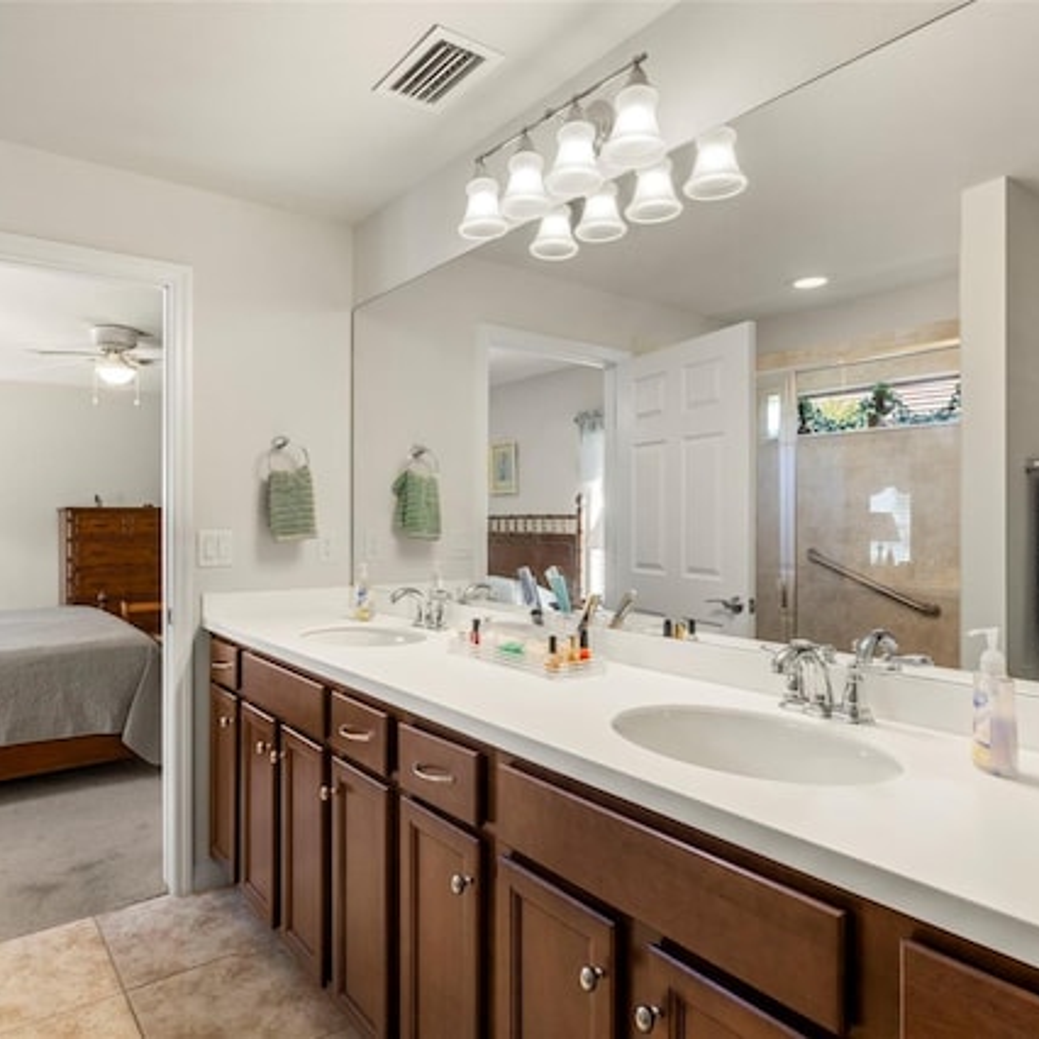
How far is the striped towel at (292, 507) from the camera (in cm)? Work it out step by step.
Endpoints: (289, 469), (289, 539)
True size ≈ 24.8 cm
Apparent size = 539 - 469 = 70 px
Focal length ≈ 740 px
Distance = focal length × true size / apparent size = 740 × 24.8 / 70 = 262.2 cm
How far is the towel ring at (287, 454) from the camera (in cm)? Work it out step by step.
Endpoints: (261, 460), (309, 460)
True size ≈ 17.3 cm
Apparent size = 309 - 261 = 48 px
Distance = focal length × true size / apparent size = 740 × 17.3 / 48 = 266.7 cm
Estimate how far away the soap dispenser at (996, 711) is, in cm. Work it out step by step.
Endpoints: (991, 626), (996, 775)
True size ≈ 20.9 cm
Apparent size = √((996 - 991)² + (775 - 626)²) = 149 px
Distance = focal length × true size / apparent size = 740 × 20.9 / 149 = 103.8 cm
